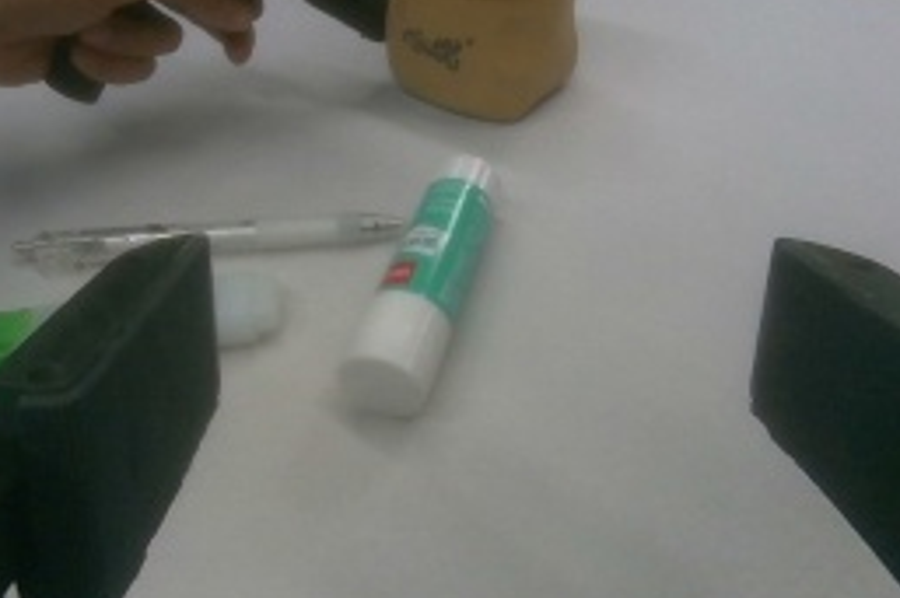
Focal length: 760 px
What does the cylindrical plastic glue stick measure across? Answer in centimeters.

2.4

